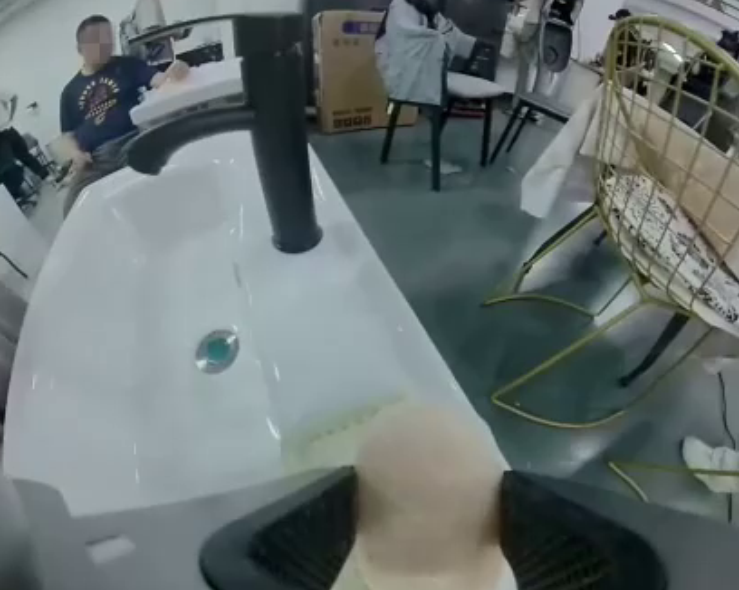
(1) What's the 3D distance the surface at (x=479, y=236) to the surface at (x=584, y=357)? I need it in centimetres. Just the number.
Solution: 60.9
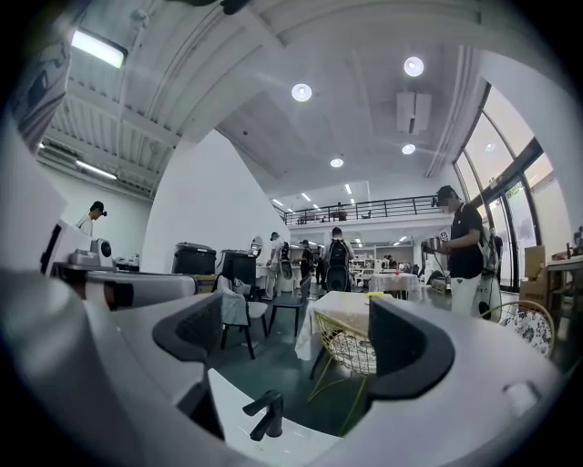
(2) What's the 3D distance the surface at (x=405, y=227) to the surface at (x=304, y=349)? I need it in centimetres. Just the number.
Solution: 532.8
